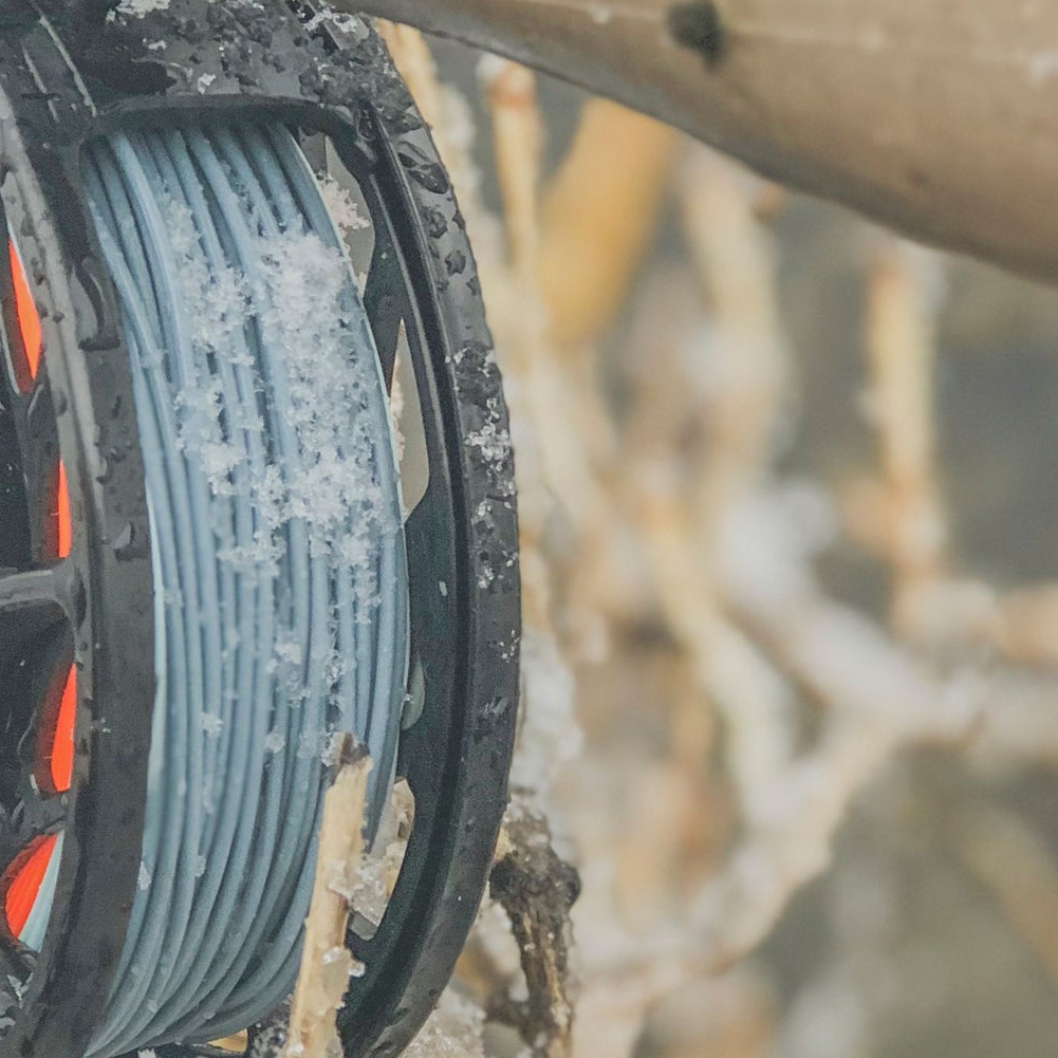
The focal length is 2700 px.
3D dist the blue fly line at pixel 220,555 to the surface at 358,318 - 0.9 inches
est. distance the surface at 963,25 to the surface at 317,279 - 2.9 inches
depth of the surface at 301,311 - 7.4 inches
